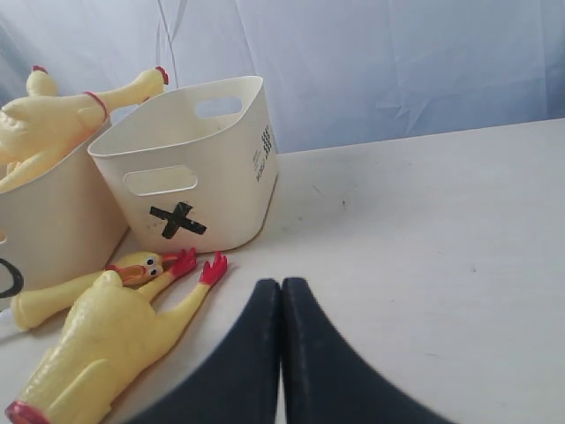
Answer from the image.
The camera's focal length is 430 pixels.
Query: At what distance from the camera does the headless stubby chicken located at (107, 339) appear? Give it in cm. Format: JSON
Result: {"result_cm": 33.3}
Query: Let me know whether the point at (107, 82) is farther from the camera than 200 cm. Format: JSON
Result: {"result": false}
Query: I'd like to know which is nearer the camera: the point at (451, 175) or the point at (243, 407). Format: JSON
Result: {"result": "point at (243, 407)"}
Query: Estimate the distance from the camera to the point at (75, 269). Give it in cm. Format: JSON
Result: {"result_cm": 47.8}
